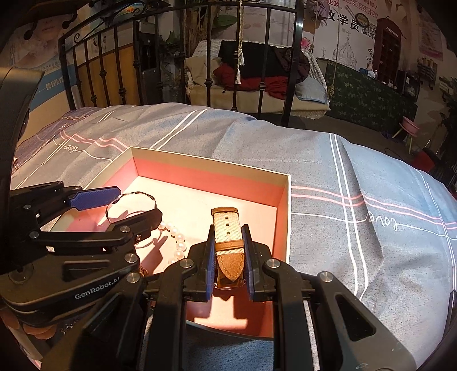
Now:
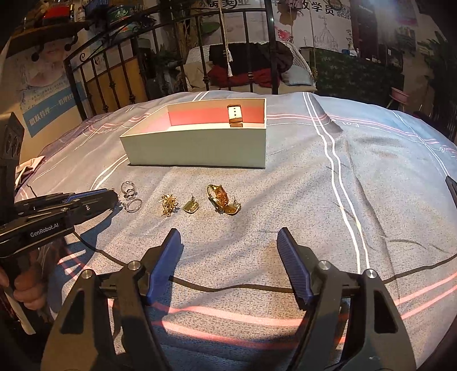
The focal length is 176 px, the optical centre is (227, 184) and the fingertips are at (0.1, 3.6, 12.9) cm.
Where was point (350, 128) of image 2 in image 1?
[388, 237]
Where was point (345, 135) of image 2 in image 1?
[383, 266]
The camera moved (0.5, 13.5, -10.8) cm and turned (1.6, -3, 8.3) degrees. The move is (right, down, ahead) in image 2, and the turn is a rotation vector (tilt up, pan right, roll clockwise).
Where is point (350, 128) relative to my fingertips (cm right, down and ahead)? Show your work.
In image 1: (388, 237)
Lens distortion: too large to triangulate
Estimated depth ≈ 23.2 cm
Right of the camera ≈ 20.5 cm
Down from the camera ≈ -9.4 cm
Offset = (right, down, depth) − fingertips = (20.5, -9.4, 23.2) − (0.1, 3.6, 12.9) = (20.4, -13.0, 10.3) cm
Is that point where the fingertips would close? no
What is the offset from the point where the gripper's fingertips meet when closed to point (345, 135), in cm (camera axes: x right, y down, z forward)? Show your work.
In image 1: (383, 266)
Lens distortion: too large to triangulate
Estimated depth ≈ 20.9 cm
Right of the camera ≈ 17.3 cm
Down from the camera ≈ -7.1 cm
Offset = (right, down, depth) − fingertips = (17.3, -7.1, 20.9) − (0.1, 3.6, 12.9) = (17.2, -10.7, 8.0) cm
Is that point where the fingertips would close? no
